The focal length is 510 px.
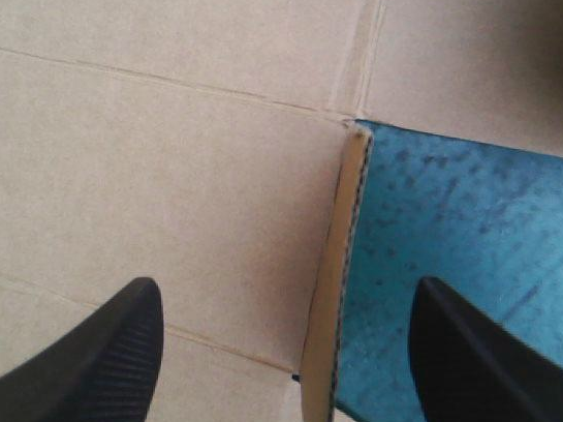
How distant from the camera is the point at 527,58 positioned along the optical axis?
0.585 feet

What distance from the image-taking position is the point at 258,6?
7.89 inches

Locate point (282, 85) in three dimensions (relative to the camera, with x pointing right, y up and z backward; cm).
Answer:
(0.0, 5.0, -19.9)

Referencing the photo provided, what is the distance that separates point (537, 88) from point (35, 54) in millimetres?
206

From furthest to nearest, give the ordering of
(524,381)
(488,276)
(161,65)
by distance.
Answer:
(161,65), (488,276), (524,381)

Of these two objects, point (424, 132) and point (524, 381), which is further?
point (424, 132)

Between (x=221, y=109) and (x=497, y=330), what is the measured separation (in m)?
0.14

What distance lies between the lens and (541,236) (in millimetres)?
180

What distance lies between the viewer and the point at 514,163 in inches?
7.13

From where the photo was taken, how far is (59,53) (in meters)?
0.22

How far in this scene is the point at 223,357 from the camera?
207mm

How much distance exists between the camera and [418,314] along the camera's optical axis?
0.12m

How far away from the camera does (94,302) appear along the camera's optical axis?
221mm

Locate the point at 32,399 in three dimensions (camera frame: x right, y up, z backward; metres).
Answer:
(-0.034, -0.026, -0.073)

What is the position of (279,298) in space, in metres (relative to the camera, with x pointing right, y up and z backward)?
(-0.001, -0.034, -0.202)

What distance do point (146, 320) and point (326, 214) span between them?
101mm

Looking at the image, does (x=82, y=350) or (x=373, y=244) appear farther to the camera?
(x=373, y=244)

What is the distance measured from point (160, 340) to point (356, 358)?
0.10 metres

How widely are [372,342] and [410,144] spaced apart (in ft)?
0.25

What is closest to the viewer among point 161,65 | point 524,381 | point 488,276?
point 524,381

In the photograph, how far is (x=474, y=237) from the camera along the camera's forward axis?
0.608 ft

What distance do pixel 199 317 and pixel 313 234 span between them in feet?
0.19

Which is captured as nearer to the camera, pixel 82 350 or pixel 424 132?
pixel 82 350
